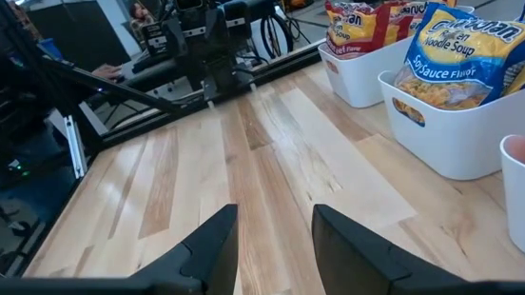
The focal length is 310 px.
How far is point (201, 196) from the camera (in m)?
0.414
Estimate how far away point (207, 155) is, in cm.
50.2
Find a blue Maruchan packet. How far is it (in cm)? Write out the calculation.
Pixel: (468, 54)
Endpoints: (462, 108), (478, 19)
Size in the image = sqrt((478 - 462)^2 + (108 - 19)^2) = 90 px
Physical size ≈ 7.5 cm
Distance = focal length * physical size / size in the image = 310 * 7.5 / 90 = 25.8 cm
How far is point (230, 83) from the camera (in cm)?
69.5
